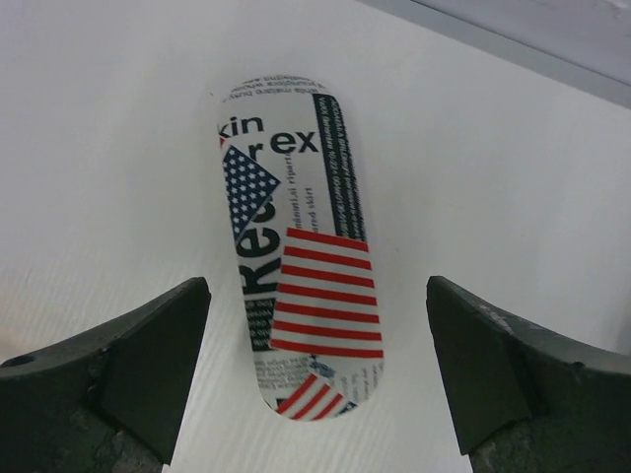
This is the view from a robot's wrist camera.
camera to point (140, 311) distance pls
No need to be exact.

11 centimeters.

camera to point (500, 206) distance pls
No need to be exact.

20 centimeters.

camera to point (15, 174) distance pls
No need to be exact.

20 centimeters.

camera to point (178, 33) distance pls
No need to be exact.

20 centimeters.

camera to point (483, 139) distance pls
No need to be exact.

21 centimeters.

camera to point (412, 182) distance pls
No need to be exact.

20 centimeters.

